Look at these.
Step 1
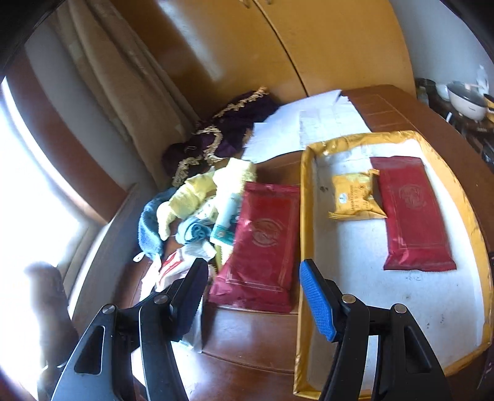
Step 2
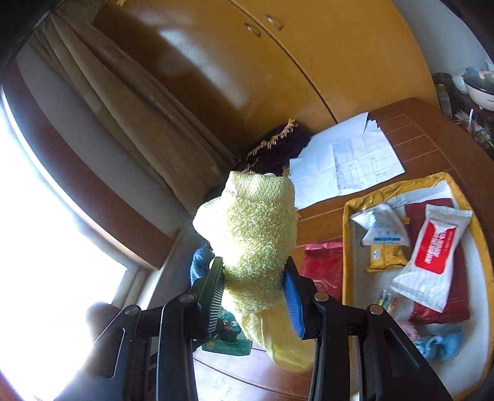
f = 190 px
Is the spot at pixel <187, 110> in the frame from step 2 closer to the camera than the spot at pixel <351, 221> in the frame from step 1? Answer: no
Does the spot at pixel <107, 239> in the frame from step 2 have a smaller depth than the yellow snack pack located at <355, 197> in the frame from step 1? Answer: no
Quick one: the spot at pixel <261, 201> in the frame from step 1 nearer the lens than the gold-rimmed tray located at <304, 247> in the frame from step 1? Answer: no
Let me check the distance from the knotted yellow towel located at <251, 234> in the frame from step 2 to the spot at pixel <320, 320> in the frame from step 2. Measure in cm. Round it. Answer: approximately 6cm
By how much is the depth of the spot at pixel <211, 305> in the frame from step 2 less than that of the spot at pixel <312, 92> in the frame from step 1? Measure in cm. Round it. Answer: 44cm
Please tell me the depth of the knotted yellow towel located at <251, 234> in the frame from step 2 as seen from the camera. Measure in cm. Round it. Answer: approximately 10cm
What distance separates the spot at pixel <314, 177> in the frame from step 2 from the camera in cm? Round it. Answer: approximately 44cm
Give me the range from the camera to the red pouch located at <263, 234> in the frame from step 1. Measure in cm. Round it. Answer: approximately 22cm
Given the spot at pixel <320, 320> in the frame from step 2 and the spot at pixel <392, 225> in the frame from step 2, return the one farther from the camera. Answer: the spot at pixel <392, 225> in the frame from step 2
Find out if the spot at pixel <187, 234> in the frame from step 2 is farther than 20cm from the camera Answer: yes
